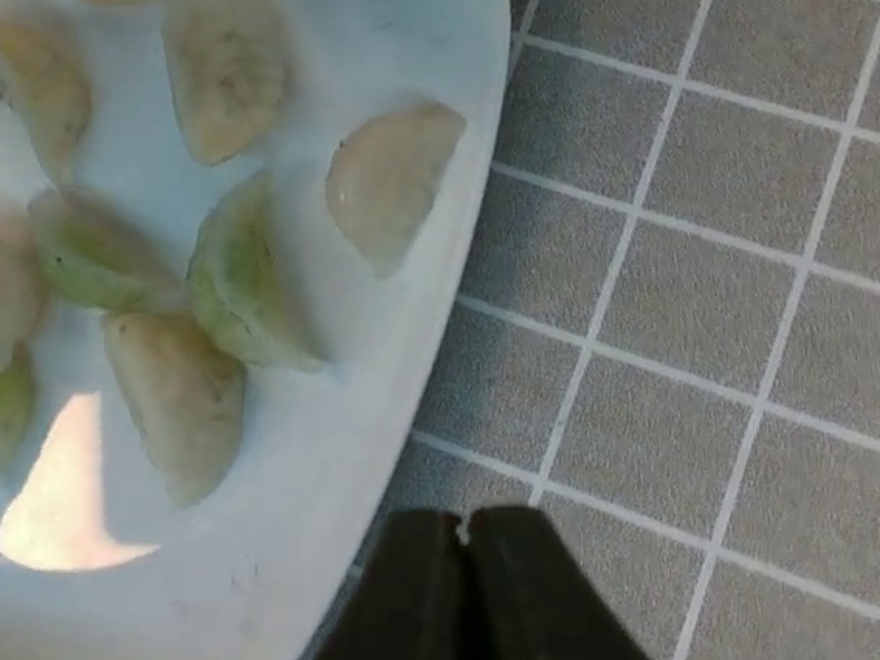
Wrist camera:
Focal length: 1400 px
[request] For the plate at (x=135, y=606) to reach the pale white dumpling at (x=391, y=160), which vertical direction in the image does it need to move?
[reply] Up.
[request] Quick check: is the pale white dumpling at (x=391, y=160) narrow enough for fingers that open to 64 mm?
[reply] Yep.
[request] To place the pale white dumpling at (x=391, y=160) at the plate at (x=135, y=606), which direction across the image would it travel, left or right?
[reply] Left.
